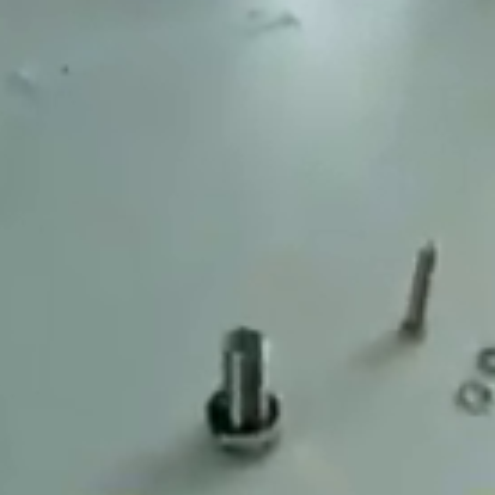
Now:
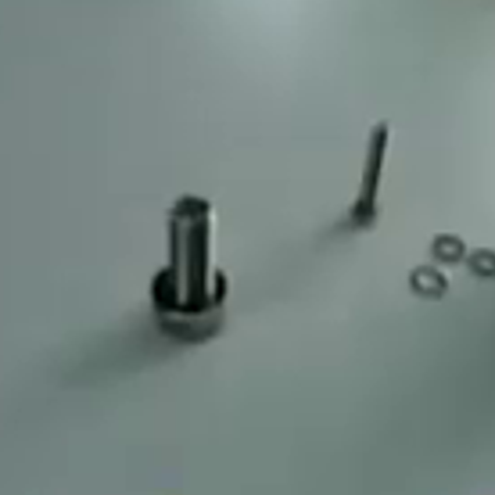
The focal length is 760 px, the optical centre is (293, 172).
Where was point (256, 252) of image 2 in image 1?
[308, 375]
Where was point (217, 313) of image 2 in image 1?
[271, 434]
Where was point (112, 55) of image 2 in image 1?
[162, 167]
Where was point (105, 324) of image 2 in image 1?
[160, 444]
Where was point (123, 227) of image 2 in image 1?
[177, 347]
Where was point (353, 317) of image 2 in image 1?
[401, 435]
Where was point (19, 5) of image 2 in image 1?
[69, 113]
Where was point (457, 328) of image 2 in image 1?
out of view
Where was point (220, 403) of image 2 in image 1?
out of view
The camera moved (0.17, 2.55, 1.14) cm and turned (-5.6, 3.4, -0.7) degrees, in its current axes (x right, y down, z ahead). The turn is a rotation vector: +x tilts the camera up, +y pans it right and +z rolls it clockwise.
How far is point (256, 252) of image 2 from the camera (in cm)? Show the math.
Match in image 1: (308, 375)
Lens distortion: too large to triangulate
Estimated depth: about 38.7 cm
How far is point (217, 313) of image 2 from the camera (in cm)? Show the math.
Match in image 1: (271, 434)
Lens distortion: too large to triangulate
Estimated depth: about 34.4 cm
